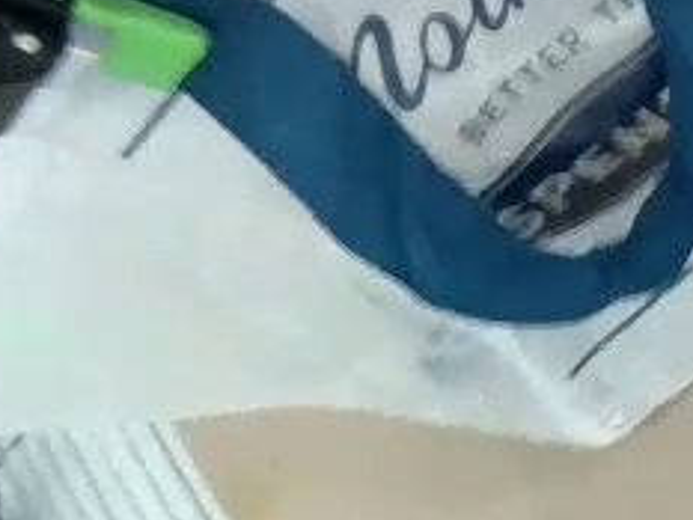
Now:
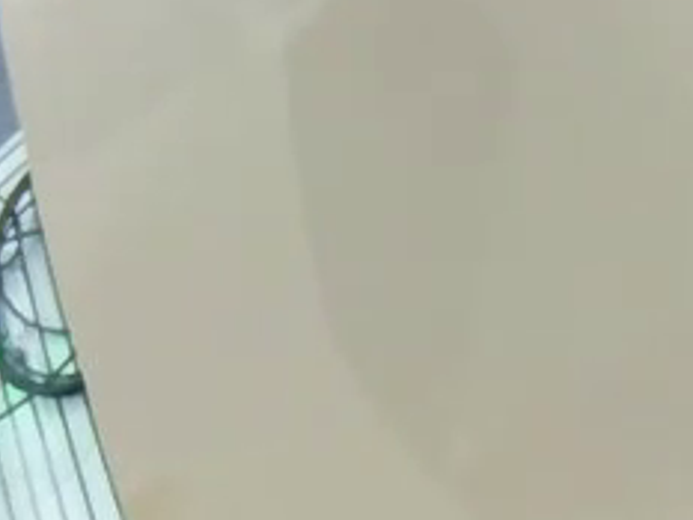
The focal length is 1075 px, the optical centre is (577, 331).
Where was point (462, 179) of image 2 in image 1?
hidden
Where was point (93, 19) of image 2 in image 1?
out of view
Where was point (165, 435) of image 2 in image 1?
[243, 415]
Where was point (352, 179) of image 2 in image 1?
hidden
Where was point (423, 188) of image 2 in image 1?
hidden
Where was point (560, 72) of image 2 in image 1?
out of view
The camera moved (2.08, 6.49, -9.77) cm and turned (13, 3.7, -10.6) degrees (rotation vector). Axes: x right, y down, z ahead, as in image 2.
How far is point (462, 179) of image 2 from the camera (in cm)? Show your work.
Match in image 1: hidden, so can't triangulate
Depth by eye: about 59.6 cm
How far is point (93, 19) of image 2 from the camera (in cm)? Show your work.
Match in image 1: out of view, so can't triangulate
Depth by eye: about 73.8 cm
